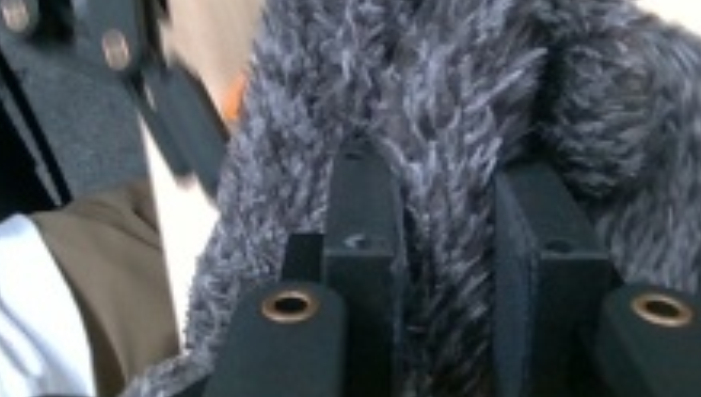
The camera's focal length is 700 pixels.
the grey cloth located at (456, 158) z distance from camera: 86 millimetres
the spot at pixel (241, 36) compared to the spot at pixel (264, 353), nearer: the spot at pixel (264, 353)
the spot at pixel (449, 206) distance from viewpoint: 88 millimetres
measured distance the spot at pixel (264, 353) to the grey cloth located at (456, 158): 38 millimetres
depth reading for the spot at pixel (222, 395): 56 millimetres
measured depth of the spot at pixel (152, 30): 141 millimetres
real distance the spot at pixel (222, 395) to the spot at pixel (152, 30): 103 millimetres
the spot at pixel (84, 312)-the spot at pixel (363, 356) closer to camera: the spot at pixel (363, 356)
